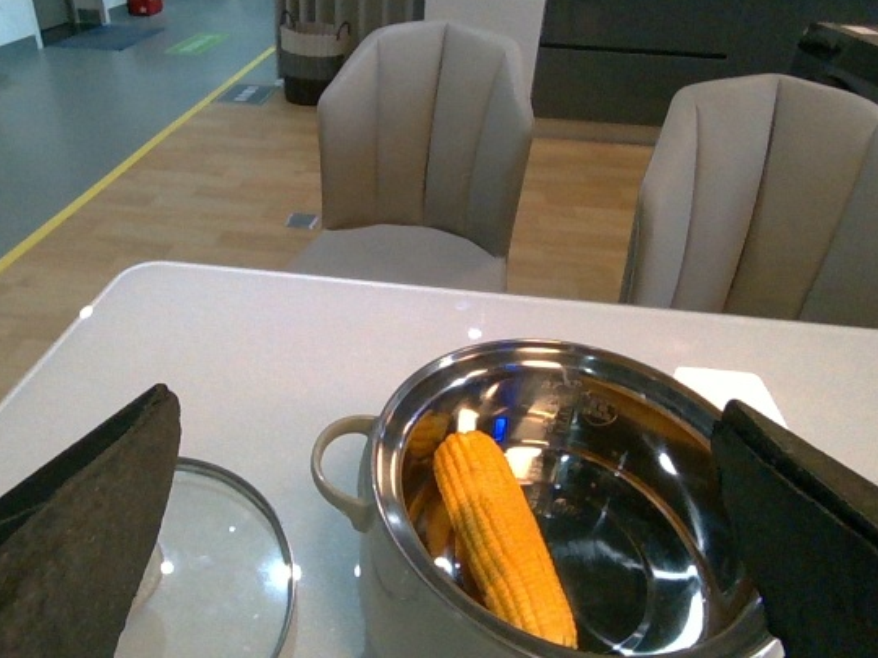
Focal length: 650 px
Operator: which direction should the robot hand go, and how much, to face the lid seen at (217,559) straight on
Answer in a sentence.
Robot: To center the lid seen at (217,559) on the tool axis, the gripper moves 13.1 centimeters left and 34.8 centimeters down.
Operator: How far should the end effector advance along its axis to be level with the lid seen at (217,559)? Answer in a sentence.
Robot: Projected onto the approach axis, the distance from the fingertips to the lid seen at (217,559) comes to 23.1 centimeters.
